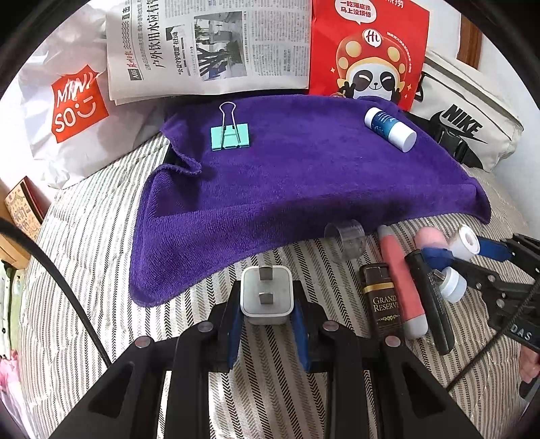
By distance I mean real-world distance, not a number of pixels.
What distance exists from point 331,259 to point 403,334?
0.235ft

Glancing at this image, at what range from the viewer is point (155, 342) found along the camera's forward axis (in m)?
0.068

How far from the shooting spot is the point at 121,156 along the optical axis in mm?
230

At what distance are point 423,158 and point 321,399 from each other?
301 millimetres

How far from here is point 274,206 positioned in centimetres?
11.7

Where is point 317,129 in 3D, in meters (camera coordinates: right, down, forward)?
(0.066, -0.134, 0.236)

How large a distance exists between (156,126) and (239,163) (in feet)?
0.571

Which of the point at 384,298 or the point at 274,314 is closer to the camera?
the point at 274,314

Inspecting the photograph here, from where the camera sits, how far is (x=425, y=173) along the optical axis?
0.648 feet

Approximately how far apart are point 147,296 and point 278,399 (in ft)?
0.333

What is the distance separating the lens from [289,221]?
0.126 m

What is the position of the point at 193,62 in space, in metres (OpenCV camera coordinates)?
(-0.086, -0.204, 0.171)

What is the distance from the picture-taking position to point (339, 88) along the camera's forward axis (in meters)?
0.245

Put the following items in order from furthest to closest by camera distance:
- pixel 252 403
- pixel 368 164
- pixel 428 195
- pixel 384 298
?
1. pixel 368 164
2. pixel 428 195
3. pixel 384 298
4. pixel 252 403

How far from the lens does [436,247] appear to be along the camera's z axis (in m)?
0.121

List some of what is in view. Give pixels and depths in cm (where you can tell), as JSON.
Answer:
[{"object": "red panda bag", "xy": [370, 51]}, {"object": "white plug adapter", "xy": [267, 294], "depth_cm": 9.0}, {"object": "purple towel", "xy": [304, 176], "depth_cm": 18.2}, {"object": "clear cup", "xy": [349, 238]}, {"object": "white Miniso bag", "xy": [74, 105]}, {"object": "blue-and-white bottle", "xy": [390, 129], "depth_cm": 21.2}]

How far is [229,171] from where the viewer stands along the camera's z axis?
0.613 ft

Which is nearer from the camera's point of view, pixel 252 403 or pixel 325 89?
pixel 252 403
